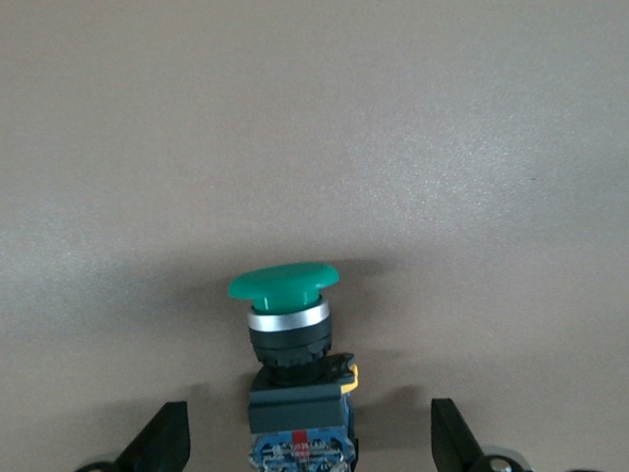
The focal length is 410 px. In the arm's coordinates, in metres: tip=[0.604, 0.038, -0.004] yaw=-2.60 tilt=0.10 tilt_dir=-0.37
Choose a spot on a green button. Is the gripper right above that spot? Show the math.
Green button: at (286, 320)
Going straight down, the gripper lands at: (309, 407)
Error right in the image ≈ -0.005 m
Error up in the image ≈ 0.038 m
Image right, in the arm's axes = (cos(yaw), sin(yaw)) = (cos(-2.60), sin(-2.60)) = (-0.857, -0.516)
Image up, in the arm's axes = (-sin(yaw), cos(yaw)) = (0.516, -0.857)
Move = error right × image right + error up × image up = -0.005 × (-0.857, -0.516) + 0.038 × (0.516, -0.857) = (0.024, -0.030) m
Goal = tip + move = (0.604, 0.038) + (0.024, -0.030) = (0.628, 0.008) m
Distance to move = √(0.024² + (-0.030)²) = 0.038 m
Lined up (within 0.02 m)? 0.038 ≥ 0.02, so no
